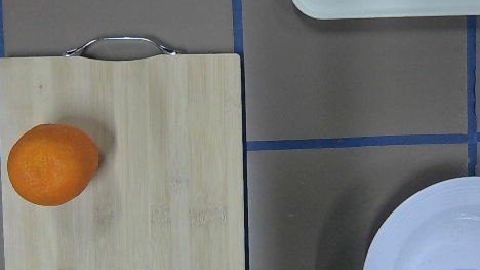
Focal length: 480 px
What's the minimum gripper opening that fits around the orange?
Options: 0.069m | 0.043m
0.069m
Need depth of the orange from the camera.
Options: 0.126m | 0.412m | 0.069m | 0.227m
0.412m
